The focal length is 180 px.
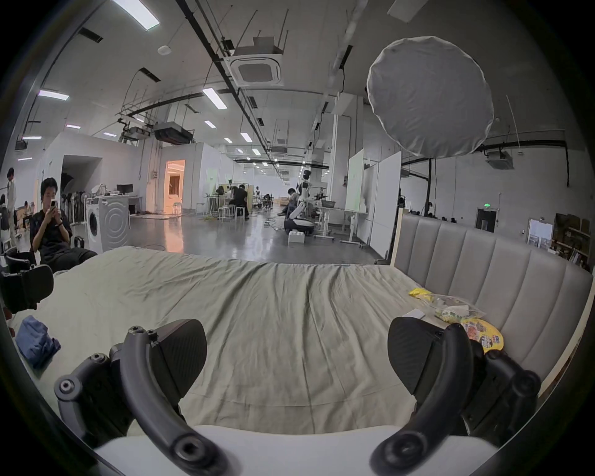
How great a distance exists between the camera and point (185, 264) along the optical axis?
0.79m

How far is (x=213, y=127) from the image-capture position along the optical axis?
20.161 ft

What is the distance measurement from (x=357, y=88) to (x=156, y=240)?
714.1cm

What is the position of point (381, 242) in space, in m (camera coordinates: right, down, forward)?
(1.444, 0.068, 2.823)

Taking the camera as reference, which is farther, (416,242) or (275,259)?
(275,259)

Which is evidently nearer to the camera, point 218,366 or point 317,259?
point 218,366

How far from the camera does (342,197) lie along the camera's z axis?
18.449 ft

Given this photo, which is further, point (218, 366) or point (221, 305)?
point (221, 305)

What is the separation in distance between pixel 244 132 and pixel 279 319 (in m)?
7.87

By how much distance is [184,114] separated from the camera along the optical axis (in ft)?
15.90

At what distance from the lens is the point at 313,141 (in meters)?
6.86

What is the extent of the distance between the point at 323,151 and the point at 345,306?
741.9 cm

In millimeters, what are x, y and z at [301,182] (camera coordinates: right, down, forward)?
(85, -1301, 3966)

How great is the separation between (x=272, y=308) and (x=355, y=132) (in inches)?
259.64

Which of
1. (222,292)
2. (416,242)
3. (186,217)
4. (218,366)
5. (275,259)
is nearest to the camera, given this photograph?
(218,366)

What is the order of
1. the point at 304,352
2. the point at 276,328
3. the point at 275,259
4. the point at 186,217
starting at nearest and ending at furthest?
1. the point at 304,352
2. the point at 276,328
3. the point at 275,259
4. the point at 186,217

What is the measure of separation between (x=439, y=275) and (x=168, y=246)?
356.3cm

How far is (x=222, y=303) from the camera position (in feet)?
1.77

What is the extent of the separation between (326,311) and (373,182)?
348.2cm

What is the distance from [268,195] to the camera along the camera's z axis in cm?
678.8

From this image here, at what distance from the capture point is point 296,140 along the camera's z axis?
714.6 centimetres

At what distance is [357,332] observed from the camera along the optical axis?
0.46 m

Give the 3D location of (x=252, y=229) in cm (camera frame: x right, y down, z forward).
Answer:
(-117.4, -22.0, 448.6)
